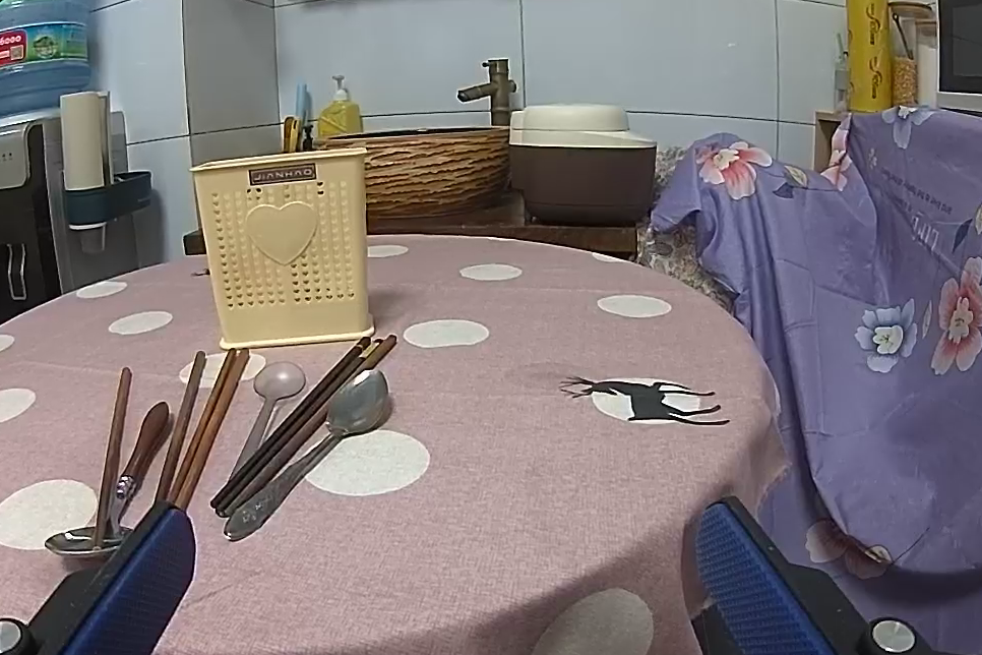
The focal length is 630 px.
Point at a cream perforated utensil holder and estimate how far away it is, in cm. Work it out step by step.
Position in the image: (287, 240)
Edge pixels: (206, 254), (366, 242)
Size in the image = sqrt((366 - 206)^2 + (254 - 242)^2) = 160 px
Real size: about 13.2 cm
Depth = focal length * real size / size in the image = 630 * 13.2 / 160 = 52.0 cm
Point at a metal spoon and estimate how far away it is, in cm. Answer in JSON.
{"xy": [360, 406], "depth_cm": 37.1}
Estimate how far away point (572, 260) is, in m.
0.742
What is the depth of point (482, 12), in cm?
127.3
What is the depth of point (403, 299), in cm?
61.9
